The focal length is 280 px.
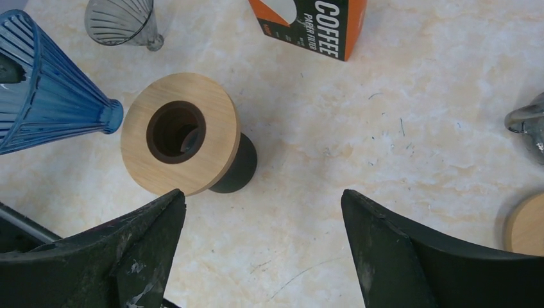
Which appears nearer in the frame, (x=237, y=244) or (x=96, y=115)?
(x=96, y=115)

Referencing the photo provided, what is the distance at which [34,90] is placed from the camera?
0.169 metres

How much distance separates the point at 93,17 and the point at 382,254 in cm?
48.4

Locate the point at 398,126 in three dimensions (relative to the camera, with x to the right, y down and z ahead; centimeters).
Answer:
(16.4, -3.9, 35.8)

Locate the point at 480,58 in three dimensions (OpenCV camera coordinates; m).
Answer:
(0.268, -0.125, 0.352)

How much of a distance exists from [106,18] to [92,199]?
0.277m

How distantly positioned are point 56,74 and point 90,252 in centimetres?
16.9

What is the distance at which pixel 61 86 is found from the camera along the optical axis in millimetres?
187

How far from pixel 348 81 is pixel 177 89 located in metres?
0.232

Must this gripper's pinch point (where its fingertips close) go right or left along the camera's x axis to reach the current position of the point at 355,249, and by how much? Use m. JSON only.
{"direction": "right", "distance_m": 0.042}

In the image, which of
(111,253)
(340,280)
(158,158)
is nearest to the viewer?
(111,253)

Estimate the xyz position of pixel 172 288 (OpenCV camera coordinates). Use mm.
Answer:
(-138, 183, 381)

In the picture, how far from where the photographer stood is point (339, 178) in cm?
36.1

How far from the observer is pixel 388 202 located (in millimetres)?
344

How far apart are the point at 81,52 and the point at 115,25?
0.127 meters

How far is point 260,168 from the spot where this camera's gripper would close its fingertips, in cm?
23.7

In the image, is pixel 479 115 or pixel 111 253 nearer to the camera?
pixel 111 253

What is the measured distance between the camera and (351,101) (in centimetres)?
37.6

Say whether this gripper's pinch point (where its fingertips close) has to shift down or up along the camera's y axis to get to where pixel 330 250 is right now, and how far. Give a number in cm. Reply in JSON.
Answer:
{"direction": "down", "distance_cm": 9.8}

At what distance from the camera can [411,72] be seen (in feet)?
1.204

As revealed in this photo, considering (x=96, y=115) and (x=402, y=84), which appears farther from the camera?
(x=402, y=84)

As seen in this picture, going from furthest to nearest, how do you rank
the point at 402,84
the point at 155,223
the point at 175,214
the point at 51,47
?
the point at 402,84 → the point at 51,47 → the point at 175,214 → the point at 155,223

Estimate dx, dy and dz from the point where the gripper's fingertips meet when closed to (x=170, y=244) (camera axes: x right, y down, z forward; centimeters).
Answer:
(-4.2, 2.0, -2.3)

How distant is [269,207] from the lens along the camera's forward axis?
37.3 cm

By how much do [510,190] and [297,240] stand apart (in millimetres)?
256

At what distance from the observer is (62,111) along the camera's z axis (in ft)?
0.631

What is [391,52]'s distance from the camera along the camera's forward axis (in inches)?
14.86
